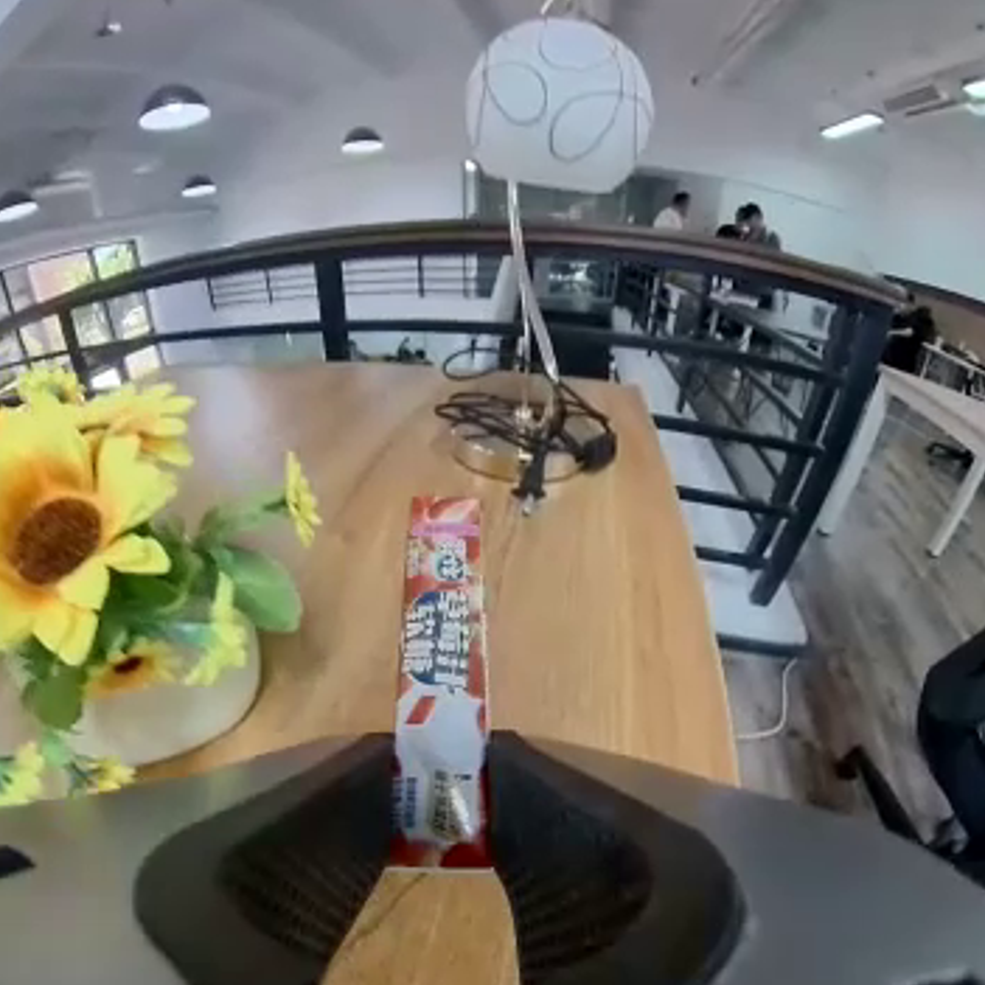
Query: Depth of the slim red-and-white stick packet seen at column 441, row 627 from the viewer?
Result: around 12.3 centimetres
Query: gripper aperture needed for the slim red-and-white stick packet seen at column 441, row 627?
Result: around 2.4 centimetres
